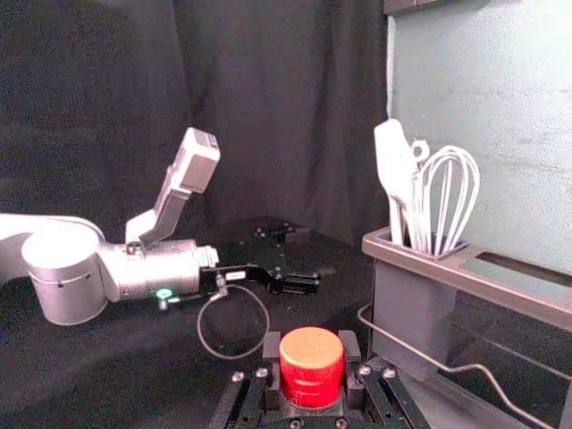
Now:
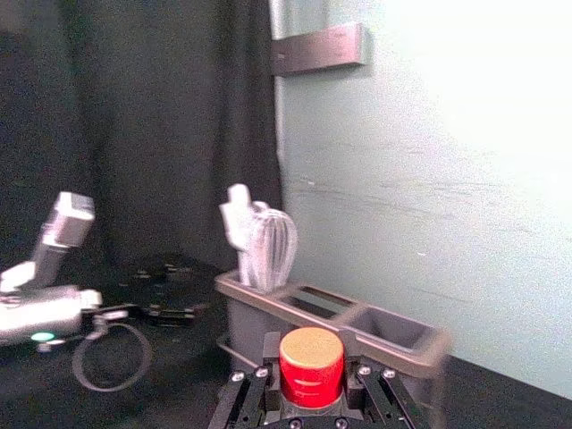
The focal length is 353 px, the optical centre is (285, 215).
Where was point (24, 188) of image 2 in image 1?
[131, 142]
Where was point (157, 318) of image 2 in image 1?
[280, 282]
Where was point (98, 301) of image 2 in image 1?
[216, 259]
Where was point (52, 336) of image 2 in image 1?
[171, 293]
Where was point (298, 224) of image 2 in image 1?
hidden
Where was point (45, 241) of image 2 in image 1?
[169, 185]
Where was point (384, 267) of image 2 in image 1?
[515, 241]
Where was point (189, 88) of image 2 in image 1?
[292, 32]
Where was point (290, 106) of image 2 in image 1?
[402, 51]
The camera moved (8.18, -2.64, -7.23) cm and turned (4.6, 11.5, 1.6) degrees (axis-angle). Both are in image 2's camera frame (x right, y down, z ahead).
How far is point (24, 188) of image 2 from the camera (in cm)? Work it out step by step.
In image 1: (131, 142)
Lens distortion: small
With the camera's turn undone = (131, 142) rotated by (-4.6, -11.5, -1.6) degrees = (38, 170)
Shift in y = 170 - 188 = -18 px
Pixels from centre = 170 - 215 = -45 px
Depth = (focal length * move down - pixels from centre * move ahead) / shift = (353 * (-2.64) - (-45) * (-7.23)) / (-18) = (-931.92 - 325.35) / (-18) = -1257.27 / (-18) = 69.8 cm
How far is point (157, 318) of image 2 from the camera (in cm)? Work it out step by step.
In image 1: (280, 282)
Lens distortion: small
With the camera's turn undone = (280, 282) rotated by (-4.6, -11.5, -1.6) degrees = (210, 315)
Shift in x = 210 - 157 = 53 px
Pixels from centre = 210 - 285 = -75 px
Depth = (focal length * move right - pixels from centre * move ahead) / shift = (353 * 8.18 - (-75) * (-7.23)) / 53 = (2887.54 - 542.25) / 53 = 2345.29 / 53 = 44.3 cm
